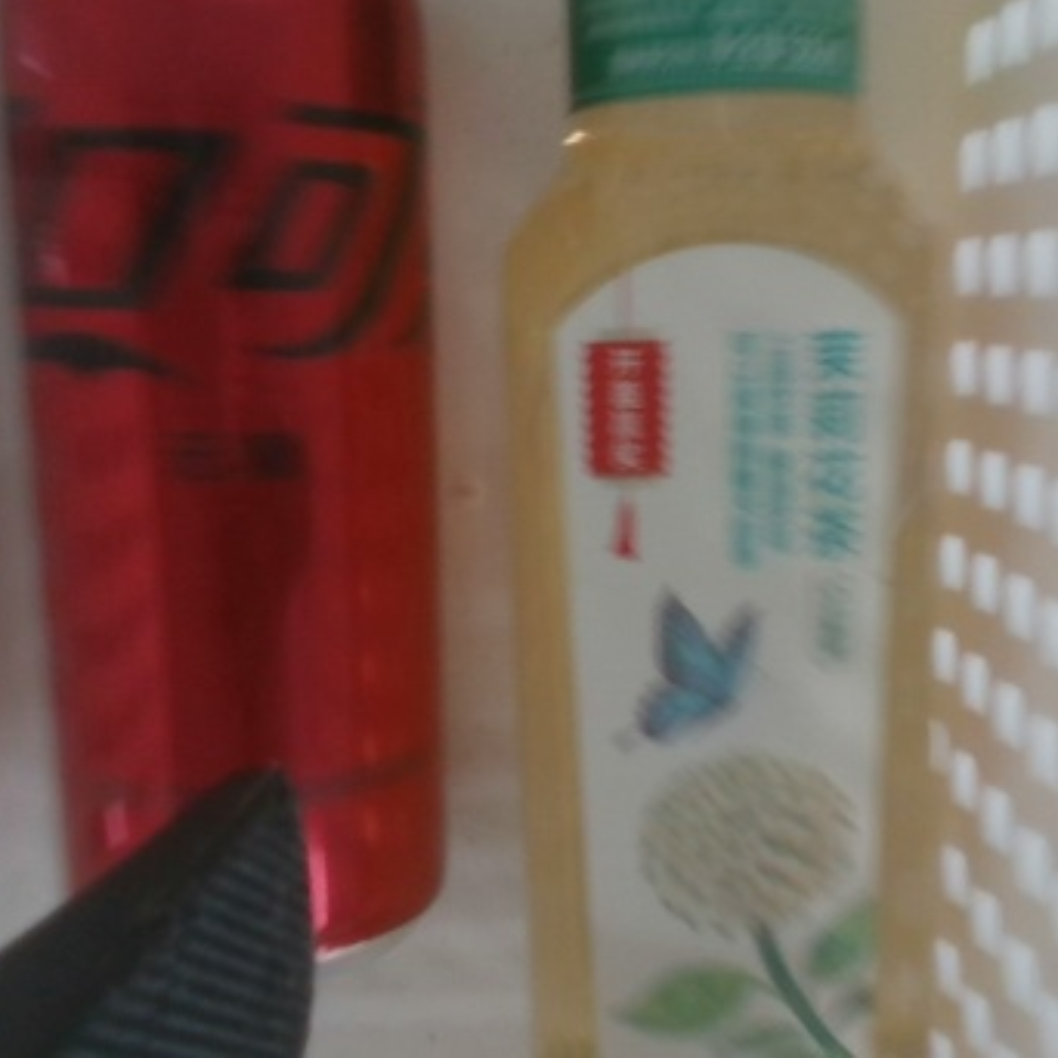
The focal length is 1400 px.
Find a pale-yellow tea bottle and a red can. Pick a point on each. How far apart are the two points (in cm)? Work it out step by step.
Pale-yellow tea bottle: at (716, 567), depth ~ 19.2 cm
Red can: at (221, 409), depth ~ 17.6 cm
Difference across the image ~ 6.6 cm
Depth difference = 19.2 - 17.6 = 1.6 cm
Straight-line distance = sqrt(difference across the image**2 + depth difference**2) = sqrt(6.6**2 + 1.6**2) = 6.8 cm
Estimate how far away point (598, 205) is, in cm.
19.2
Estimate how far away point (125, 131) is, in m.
0.17
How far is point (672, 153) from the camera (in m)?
0.19
